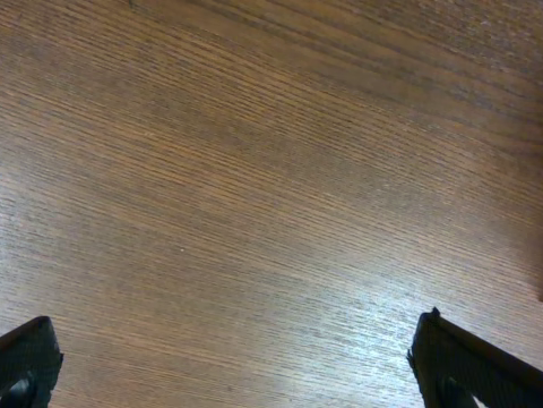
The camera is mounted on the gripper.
[request] Work out how far pixel column 190, row 203 is from the camera's viewpoint.
[reply] around 18.5 centimetres
[request] camera to pixel column 464, row 279 distance pls
[reply] around 22.2 centimetres
[request] Depth to pixel column 306, row 138, please.
[reply] around 18.2 centimetres
